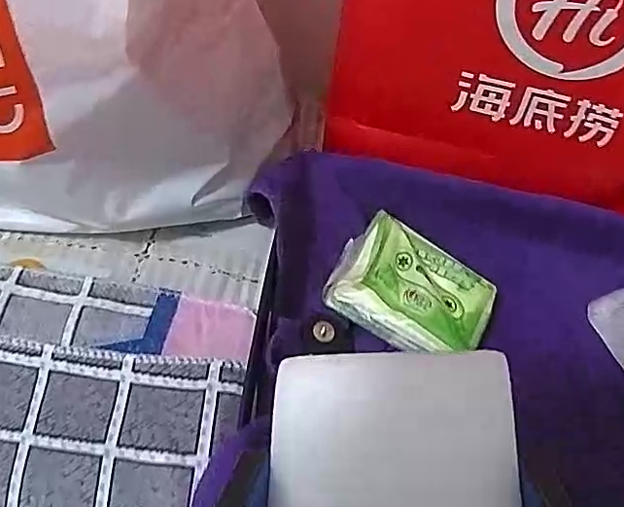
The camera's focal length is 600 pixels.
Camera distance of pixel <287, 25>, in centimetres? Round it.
38 centimetres
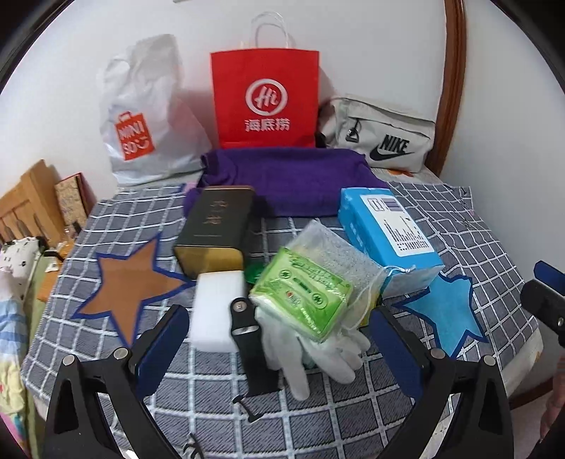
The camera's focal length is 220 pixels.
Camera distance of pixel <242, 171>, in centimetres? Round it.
44 centimetres
